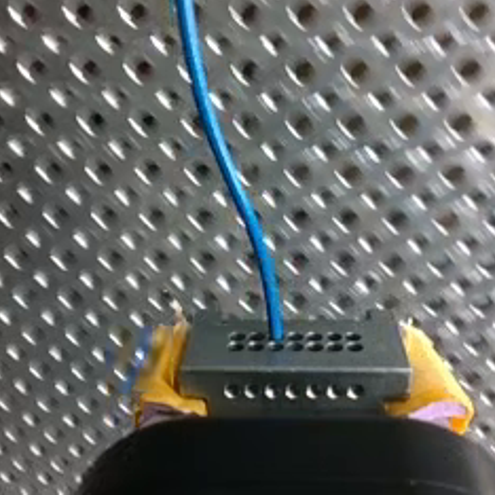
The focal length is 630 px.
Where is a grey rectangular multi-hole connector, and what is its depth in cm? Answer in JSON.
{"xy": [335, 371], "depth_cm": 11.3}
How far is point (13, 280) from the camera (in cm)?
28.0
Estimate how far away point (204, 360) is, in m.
0.116
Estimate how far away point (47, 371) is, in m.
0.306
